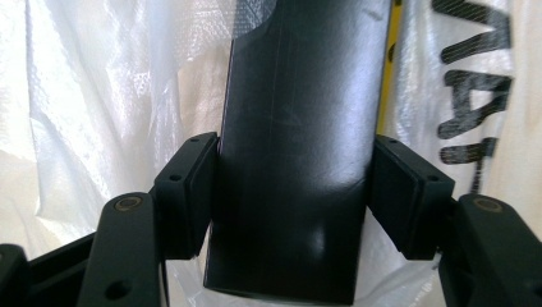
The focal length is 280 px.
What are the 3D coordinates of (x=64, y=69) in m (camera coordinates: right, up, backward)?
(-0.110, 0.045, -0.146)

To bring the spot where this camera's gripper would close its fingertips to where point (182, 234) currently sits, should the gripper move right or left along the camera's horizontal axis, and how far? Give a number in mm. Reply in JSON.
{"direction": "left", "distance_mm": 34}

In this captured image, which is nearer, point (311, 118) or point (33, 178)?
point (311, 118)

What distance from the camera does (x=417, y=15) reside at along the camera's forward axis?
9.9cm

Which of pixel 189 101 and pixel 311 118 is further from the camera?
pixel 189 101

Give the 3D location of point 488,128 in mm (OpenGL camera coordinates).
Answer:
(70, 8, -88)

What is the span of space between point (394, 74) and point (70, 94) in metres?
0.158

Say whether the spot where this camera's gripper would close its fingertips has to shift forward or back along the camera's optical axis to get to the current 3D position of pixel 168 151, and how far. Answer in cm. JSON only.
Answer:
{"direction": "forward", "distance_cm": 3.0}

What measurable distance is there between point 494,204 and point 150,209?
8.5 centimetres

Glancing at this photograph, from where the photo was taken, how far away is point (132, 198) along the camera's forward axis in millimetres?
72

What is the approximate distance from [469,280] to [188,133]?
0.124 metres

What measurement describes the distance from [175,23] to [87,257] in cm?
11.5

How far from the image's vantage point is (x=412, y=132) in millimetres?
102

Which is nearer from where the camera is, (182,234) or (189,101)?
(182,234)

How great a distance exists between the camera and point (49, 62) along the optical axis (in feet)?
0.481

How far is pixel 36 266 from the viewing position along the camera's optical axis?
61 millimetres

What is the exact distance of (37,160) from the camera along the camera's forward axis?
0.149 metres

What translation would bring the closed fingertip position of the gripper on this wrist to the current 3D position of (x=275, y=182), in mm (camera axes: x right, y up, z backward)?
(-8, -2, 26)

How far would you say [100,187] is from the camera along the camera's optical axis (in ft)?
0.481

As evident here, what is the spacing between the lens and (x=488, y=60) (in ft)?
0.288

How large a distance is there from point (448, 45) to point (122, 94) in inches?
5.81

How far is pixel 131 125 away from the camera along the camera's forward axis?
0.474ft

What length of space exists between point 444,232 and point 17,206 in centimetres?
20.1

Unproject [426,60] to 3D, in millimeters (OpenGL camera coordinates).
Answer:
(56, 34, -99)

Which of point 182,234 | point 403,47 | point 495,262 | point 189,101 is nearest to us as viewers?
point 495,262

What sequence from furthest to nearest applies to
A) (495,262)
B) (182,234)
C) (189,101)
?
1. (189,101)
2. (182,234)
3. (495,262)

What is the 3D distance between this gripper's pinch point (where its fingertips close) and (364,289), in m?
0.076
